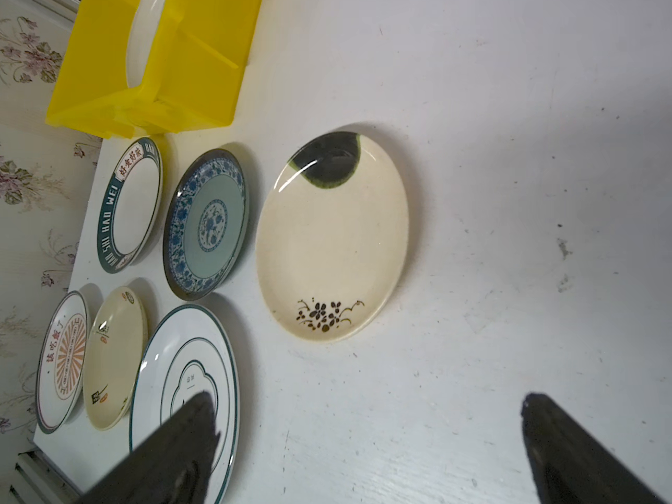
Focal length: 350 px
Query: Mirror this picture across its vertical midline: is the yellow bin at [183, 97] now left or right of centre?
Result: right
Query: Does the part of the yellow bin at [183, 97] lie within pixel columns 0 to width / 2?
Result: yes
